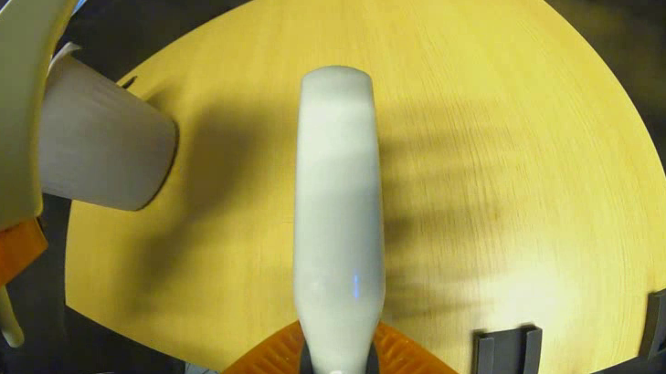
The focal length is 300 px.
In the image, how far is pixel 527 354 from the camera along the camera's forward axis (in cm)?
14.9

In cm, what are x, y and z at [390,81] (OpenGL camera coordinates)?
(6.3, 13.1, -29.7)

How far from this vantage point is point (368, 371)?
8.8 cm

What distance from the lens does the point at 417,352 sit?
99mm

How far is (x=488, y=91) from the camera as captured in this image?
0.838 feet

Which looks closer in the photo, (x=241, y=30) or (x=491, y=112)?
(x=491, y=112)

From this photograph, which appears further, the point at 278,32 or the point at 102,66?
the point at 102,66

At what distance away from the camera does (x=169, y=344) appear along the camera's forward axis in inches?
12.05

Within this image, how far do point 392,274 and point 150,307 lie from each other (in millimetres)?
361

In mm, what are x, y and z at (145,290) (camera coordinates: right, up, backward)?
(-287, -173, -353)

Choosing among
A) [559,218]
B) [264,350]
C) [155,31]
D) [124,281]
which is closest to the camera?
[264,350]

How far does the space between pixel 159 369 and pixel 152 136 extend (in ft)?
4.489

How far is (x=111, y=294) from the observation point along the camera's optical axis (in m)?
0.396

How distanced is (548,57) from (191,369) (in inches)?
70.54

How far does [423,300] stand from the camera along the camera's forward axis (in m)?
0.219

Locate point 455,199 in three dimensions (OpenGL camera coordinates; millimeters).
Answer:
(106, -11, -238)

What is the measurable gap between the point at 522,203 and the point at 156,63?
2.675 ft

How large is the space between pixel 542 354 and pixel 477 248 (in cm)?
12.8

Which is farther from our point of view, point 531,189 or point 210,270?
point 210,270

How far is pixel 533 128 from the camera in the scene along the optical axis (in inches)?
8.97

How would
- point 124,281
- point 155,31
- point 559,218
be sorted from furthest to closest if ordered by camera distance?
point 155,31, point 124,281, point 559,218

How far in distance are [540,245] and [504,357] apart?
0.353 feet

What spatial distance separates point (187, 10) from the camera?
0.507 m
